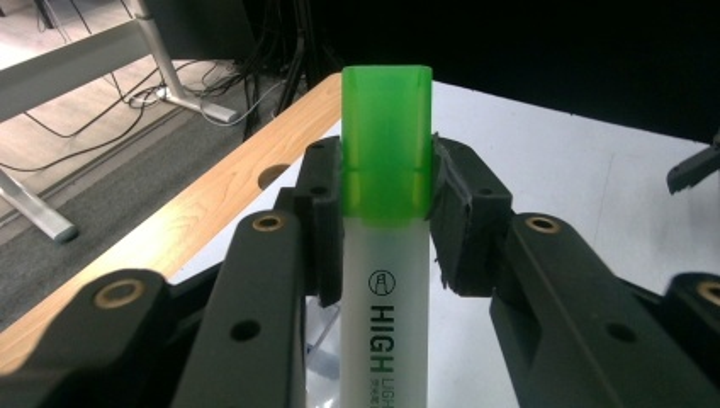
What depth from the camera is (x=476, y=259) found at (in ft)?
0.272

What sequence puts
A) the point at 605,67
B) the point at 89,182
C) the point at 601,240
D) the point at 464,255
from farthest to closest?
1. the point at 89,182
2. the point at 605,67
3. the point at 601,240
4. the point at 464,255

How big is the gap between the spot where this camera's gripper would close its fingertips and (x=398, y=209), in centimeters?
1.4

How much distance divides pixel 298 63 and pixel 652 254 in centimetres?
138.7

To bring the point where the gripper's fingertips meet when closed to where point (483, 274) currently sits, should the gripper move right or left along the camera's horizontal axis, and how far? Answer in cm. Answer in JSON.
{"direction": "right", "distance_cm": 2.4}

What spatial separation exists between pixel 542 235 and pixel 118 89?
227.7 centimetres

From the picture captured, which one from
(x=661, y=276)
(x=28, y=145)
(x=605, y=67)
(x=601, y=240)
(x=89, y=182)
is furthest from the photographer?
(x=28, y=145)

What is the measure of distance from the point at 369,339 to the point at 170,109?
1911 millimetres

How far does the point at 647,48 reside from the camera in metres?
0.748

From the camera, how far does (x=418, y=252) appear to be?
0.323ft

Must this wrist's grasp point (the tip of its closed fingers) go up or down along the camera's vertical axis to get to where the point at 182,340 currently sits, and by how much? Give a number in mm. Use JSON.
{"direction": "down", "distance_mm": 29}

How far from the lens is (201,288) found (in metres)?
0.072

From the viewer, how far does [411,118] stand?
0.096 m

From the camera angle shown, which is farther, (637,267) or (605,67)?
(605,67)

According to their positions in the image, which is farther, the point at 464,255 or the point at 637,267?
the point at 637,267

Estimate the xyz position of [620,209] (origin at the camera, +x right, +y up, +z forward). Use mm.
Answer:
(243, -5, 342)

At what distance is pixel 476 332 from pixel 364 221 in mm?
208

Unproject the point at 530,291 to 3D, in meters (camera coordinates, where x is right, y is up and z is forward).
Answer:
(0.031, -0.016, 0.066)

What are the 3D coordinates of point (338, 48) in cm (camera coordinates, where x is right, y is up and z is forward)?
(-8.1, 59.2, 139.9)

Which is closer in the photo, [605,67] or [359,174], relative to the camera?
[359,174]

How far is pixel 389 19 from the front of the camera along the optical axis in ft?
3.790

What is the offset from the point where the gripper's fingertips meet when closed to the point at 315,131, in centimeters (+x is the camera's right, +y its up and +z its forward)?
(-6.4, 9.0, 37.5)

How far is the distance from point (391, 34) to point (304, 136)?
2.820 feet

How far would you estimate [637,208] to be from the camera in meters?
0.342

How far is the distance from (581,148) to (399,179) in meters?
0.391

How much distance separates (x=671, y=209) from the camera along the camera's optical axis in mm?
339

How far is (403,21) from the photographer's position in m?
1.123
